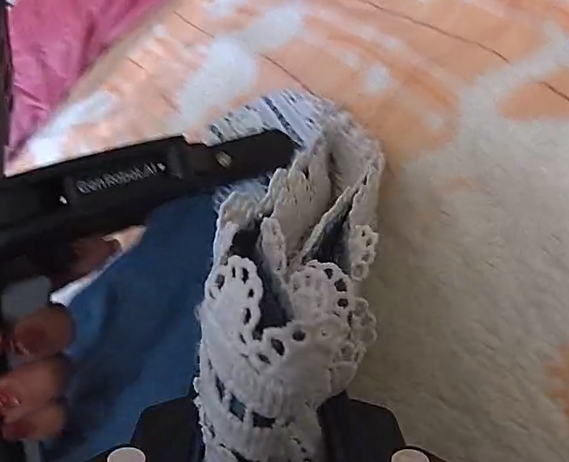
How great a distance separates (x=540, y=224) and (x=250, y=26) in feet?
1.017

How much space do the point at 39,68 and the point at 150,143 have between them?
0.793 m

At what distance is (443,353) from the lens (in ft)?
0.439

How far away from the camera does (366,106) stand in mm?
228

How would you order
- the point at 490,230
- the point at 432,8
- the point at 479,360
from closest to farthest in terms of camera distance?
the point at 479,360
the point at 490,230
the point at 432,8

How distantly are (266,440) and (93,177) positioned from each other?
0.314 ft

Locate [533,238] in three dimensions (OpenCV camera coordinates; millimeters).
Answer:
(75, 2, 135)

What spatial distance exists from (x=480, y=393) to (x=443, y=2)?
8.08 inches

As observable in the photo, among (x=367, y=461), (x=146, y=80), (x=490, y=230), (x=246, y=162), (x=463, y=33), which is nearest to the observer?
(x=367, y=461)

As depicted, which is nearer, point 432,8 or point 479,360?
point 479,360

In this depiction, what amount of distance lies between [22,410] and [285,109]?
165 millimetres

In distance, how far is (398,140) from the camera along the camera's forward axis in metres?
0.200

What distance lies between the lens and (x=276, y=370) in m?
0.077

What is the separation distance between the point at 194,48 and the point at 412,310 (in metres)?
0.373

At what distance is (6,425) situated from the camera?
0.153 metres

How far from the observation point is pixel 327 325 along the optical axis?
8.3cm

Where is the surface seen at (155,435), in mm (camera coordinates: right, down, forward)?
(-25, 39, 87)

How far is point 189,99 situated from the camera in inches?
14.99

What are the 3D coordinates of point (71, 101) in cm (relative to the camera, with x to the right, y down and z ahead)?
(-35.3, -21.7, 74.8)

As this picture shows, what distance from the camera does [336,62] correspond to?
265 mm

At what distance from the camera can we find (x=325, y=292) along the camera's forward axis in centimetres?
8.7

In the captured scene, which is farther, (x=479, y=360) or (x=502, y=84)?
(x=502, y=84)

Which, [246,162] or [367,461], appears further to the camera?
[246,162]
